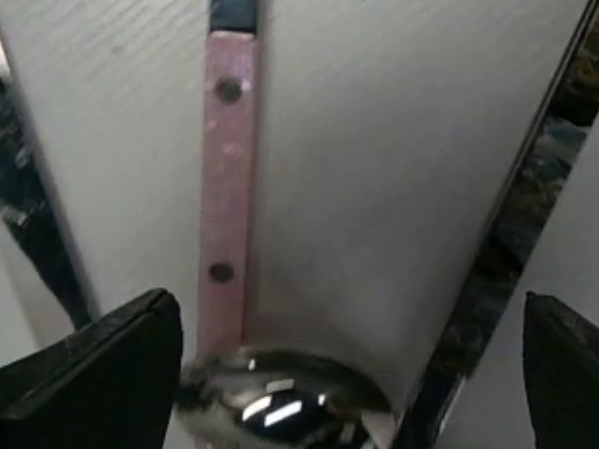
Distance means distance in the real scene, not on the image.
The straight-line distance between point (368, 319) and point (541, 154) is 63 mm.
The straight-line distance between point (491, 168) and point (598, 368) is 96 mm.
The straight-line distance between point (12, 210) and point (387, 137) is 97 mm.
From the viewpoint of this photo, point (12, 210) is 200 mm away.
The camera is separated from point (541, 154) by 178 mm.
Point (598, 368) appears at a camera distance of 98 mm.
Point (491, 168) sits 188 mm from the camera.
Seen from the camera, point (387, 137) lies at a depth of 187 mm.
